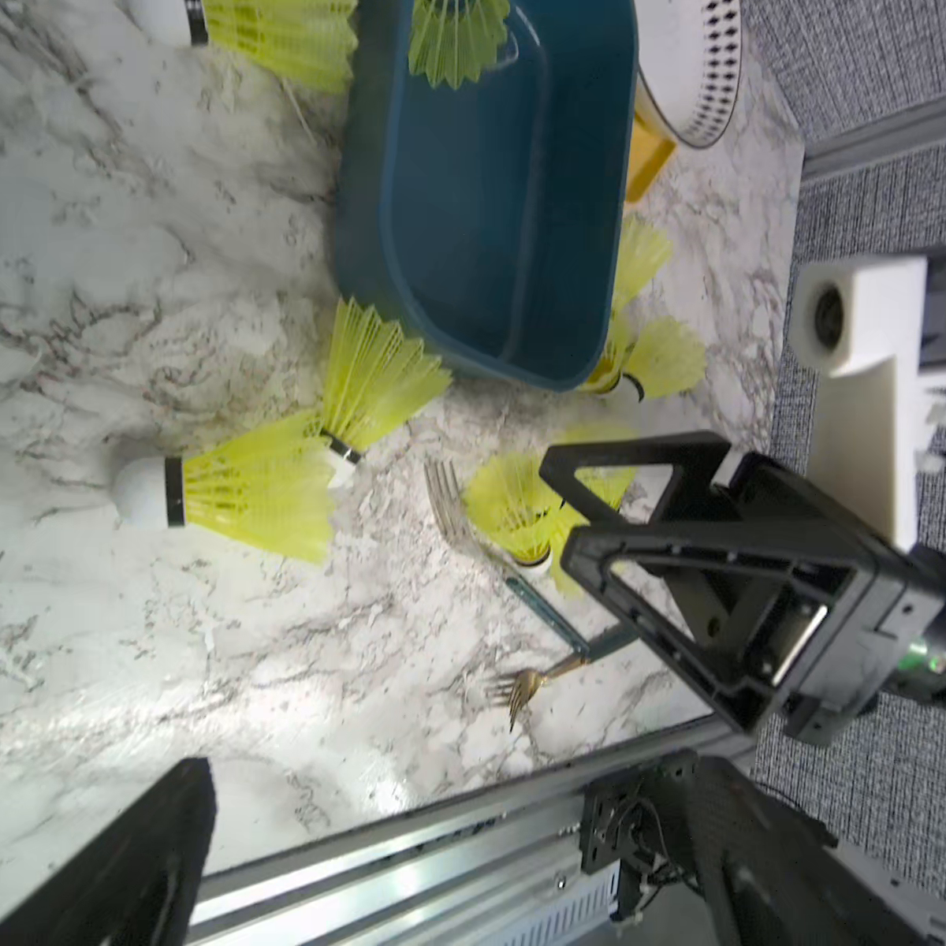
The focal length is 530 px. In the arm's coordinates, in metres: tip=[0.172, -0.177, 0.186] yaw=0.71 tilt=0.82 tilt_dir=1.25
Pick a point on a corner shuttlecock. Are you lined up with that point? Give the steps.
Corner shuttlecock: pixel (445, 44)
Where the gripper would land if lowered vertically: (164, 583)
Gap right in the picture ≈ 0.145 m
Gap up in the picture ≈ 0.254 m
Picture right, in the arm's axes = (cos(yaw), sin(yaw)) = (cos(0.71), sin(0.71)) = (0.758, 0.652)
Picture up, in the arm's axes = (-sin(yaw), cos(yaw)) = (-0.652, 0.758)
Move = gap right * picture right + gap up * picture up = 0.145 * (0.758, 0.652) + 0.254 * (-0.652, 0.758) = (-0.056, 0.287) m
Goal = tip + move = (0.172, -0.177) + (-0.056, 0.287) = (0.116, 0.110) m
Length of the move = sqrt((-0.056)^2 + 0.287^2) = 0.292 m
Lined up (within 0.02 m)? 0.292 >= 0.02, so no
